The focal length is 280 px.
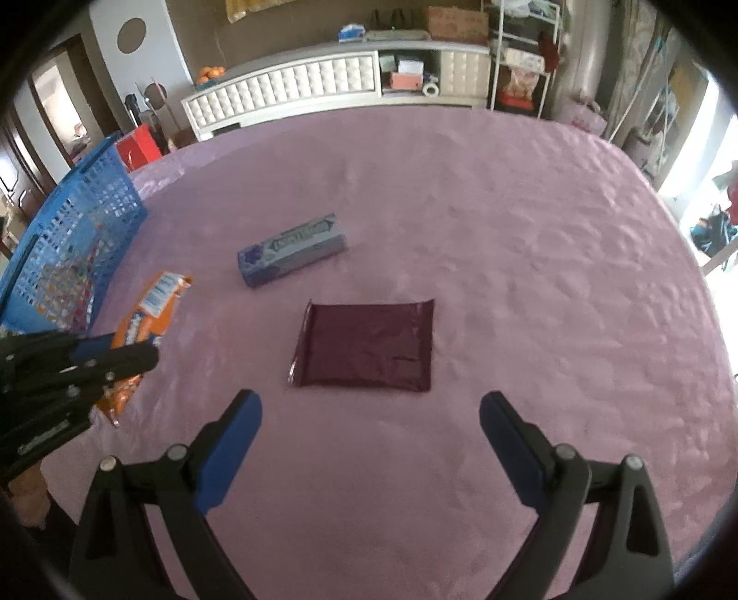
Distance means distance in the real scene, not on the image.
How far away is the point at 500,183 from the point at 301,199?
18.2 centimetres

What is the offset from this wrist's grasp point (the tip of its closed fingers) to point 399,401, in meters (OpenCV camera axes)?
(0.014, 0.011, 0.017)

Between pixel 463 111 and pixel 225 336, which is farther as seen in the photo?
pixel 463 111

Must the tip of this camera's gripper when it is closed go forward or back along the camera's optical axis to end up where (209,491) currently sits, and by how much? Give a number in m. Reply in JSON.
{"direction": "back", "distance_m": 0.072}

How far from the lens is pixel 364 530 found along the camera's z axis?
0.113m

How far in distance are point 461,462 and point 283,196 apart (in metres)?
0.250

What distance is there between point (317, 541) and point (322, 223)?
0.657 feet

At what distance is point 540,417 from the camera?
0.131 meters

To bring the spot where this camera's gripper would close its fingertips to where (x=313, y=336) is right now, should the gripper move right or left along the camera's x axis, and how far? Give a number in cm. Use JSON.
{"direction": "left", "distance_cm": 3.5}

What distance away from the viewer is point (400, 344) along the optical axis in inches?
6.25

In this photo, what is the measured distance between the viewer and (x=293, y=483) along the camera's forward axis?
0.416ft

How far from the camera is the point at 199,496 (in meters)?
0.051

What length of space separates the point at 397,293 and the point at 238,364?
0.365ft

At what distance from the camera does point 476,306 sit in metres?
0.168

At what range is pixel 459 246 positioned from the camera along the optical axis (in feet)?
0.625

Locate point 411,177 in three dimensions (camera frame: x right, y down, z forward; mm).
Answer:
(37, -123, 232)

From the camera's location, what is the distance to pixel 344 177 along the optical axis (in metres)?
0.240

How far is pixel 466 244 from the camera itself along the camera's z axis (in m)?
0.190

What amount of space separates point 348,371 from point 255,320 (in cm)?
7.3

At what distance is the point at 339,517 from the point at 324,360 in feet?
0.290

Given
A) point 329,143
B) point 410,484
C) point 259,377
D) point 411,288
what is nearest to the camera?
point 410,484

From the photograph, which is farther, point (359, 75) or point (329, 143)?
point (359, 75)

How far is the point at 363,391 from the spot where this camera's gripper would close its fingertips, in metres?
0.022

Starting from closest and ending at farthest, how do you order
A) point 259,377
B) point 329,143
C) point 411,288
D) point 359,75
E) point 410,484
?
point 410,484 < point 259,377 < point 411,288 < point 329,143 < point 359,75

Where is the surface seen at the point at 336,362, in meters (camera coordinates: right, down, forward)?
(-0.019, 0.028, 0.157)

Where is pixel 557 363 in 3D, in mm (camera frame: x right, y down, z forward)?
(114, 31, 143)

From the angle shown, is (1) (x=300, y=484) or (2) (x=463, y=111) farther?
(2) (x=463, y=111)
